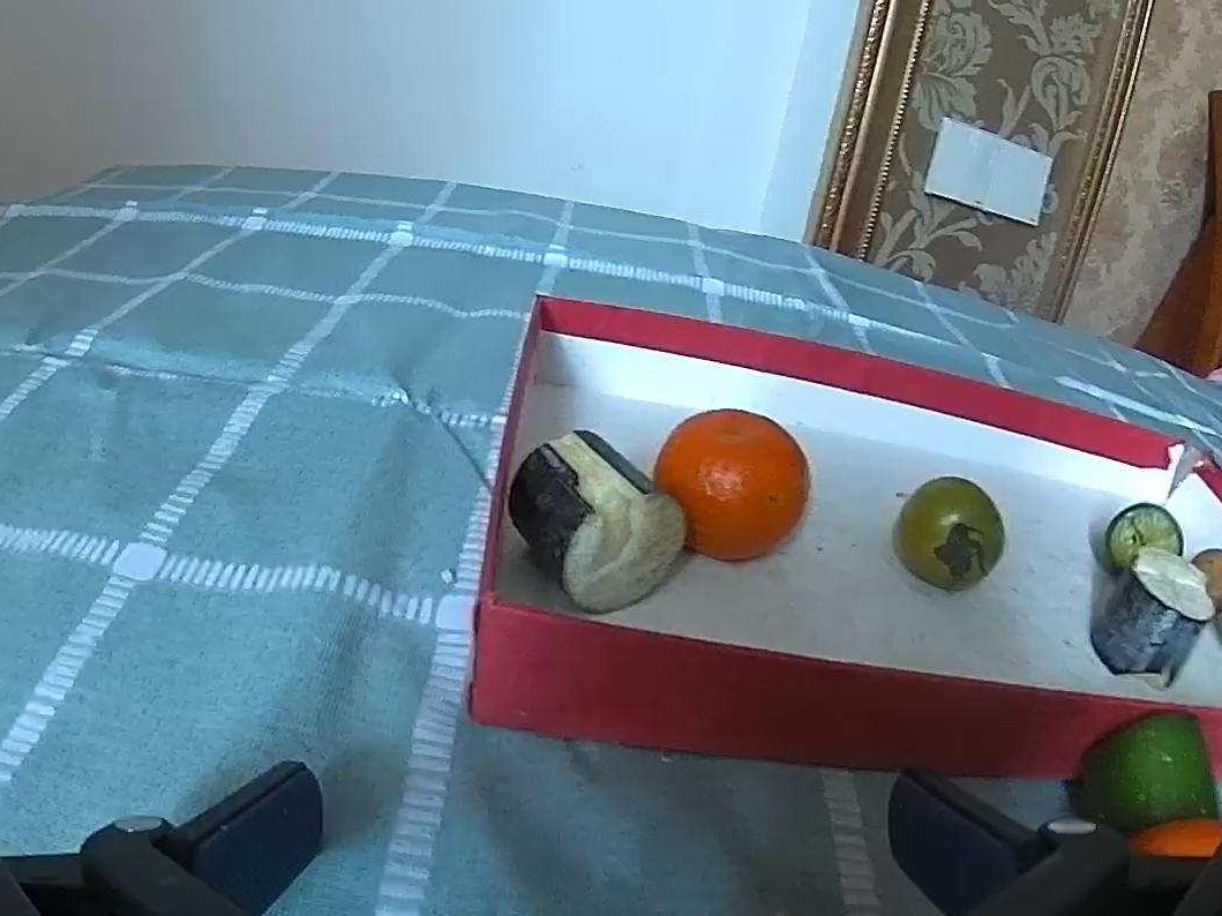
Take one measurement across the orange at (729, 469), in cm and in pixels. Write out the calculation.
Actual size ≈ 4.2 cm
Edges: (700, 413), (771, 548)
Apparent size = √((771 − 700)² + (548 − 413)²) = 153 px
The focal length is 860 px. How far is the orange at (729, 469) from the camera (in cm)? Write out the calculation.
Distance = focal length × actual size ÷ apparent size = 860 × 4.2 ÷ 153 = 23.6 cm
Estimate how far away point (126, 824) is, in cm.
9.3
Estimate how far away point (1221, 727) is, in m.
0.180
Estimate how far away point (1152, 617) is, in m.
0.226
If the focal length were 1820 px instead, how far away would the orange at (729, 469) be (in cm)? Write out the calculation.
Distance = focal length × actual size ÷ apparent size = 1820 × 4.2 ÷ 153 = 50.0 cm
